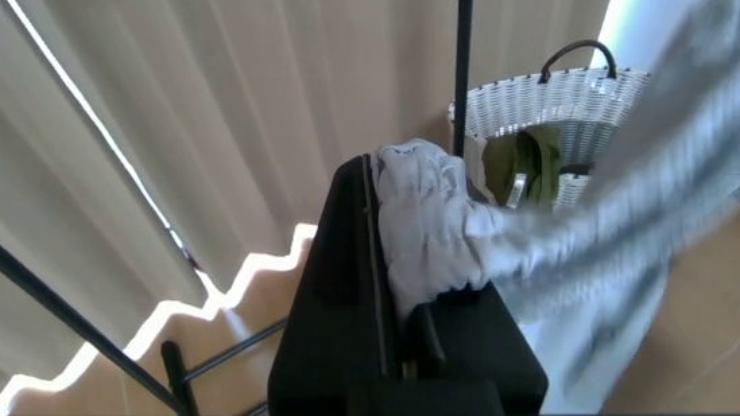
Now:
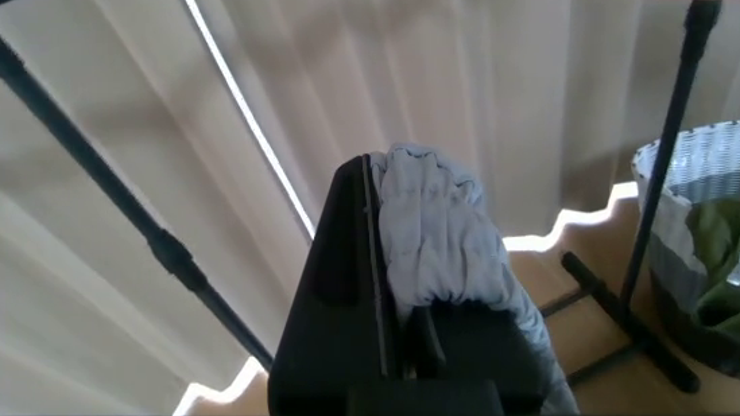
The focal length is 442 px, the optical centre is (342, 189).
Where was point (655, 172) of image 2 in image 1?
[456, 115]
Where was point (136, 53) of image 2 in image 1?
out of view
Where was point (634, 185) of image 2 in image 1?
hidden
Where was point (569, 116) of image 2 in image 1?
[399, 72]
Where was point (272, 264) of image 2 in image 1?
[100, 222]
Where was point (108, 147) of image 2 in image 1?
out of view
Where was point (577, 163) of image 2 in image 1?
[414, 122]
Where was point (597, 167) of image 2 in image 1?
[434, 128]
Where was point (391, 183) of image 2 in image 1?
on the gripper
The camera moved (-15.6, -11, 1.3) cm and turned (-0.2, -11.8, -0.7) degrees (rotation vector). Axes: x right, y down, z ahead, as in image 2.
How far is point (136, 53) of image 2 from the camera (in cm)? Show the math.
Same point in image 1: out of view, so can't triangulate
Depth: about 63.4 cm
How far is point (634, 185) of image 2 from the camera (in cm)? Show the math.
Same point in image 1: hidden, so can't triangulate
Depth: about 119.8 cm
